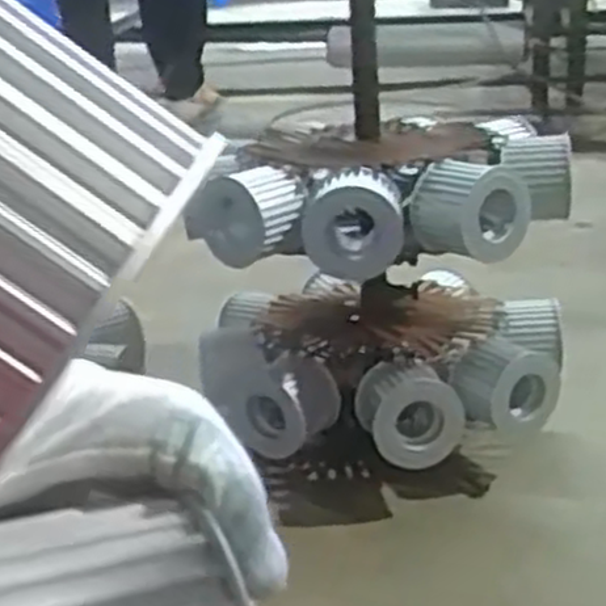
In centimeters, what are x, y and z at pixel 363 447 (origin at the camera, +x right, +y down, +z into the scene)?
(5.5, 13.2, 92.2)

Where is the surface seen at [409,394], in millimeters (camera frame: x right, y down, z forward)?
(86, 73, 815)

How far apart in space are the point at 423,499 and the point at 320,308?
0.208 m

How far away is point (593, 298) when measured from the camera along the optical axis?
1.246 metres

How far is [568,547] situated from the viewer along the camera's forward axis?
2.624ft

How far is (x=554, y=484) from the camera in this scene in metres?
0.871

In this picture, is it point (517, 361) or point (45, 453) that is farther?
point (517, 361)

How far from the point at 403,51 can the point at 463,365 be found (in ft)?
4.898

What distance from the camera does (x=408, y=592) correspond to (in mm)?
760

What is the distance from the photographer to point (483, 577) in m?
0.775

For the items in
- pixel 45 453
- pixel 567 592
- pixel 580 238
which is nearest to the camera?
pixel 45 453

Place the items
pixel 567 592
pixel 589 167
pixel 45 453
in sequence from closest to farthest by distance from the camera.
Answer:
pixel 45 453 < pixel 567 592 < pixel 589 167

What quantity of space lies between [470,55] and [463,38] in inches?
1.60

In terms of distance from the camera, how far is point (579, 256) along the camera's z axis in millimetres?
1363

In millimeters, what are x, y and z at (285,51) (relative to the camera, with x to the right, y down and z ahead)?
(-50, -701, 2818)

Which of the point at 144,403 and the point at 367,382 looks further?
the point at 367,382

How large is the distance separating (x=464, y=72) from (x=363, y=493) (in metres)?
1.528

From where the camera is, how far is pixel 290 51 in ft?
9.308

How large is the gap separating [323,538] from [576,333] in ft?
1.566

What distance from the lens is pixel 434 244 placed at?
2.666 feet

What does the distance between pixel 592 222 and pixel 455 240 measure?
73.2 centimetres

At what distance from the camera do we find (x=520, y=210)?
31.22 inches

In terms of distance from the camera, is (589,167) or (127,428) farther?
(589,167)
